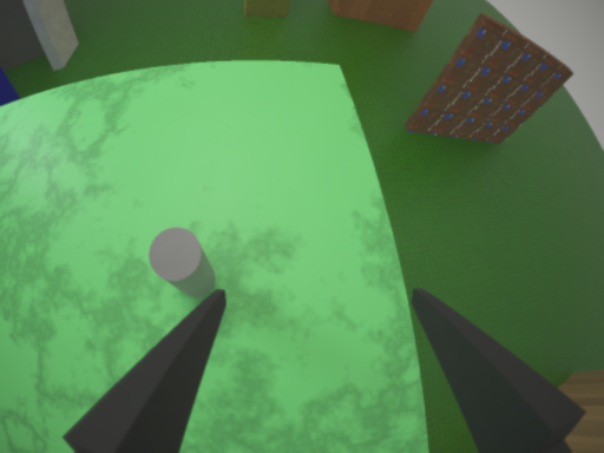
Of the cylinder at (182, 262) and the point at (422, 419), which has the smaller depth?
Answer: the cylinder at (182, 262)
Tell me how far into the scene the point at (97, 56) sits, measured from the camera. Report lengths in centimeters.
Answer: around 111.6 cm
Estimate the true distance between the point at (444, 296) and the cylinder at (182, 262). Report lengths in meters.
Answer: around 1.032 m
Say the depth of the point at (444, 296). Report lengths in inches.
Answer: around 37.7 in
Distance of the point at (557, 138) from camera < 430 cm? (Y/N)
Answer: Y
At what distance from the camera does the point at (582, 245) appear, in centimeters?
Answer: around 128.2 cm
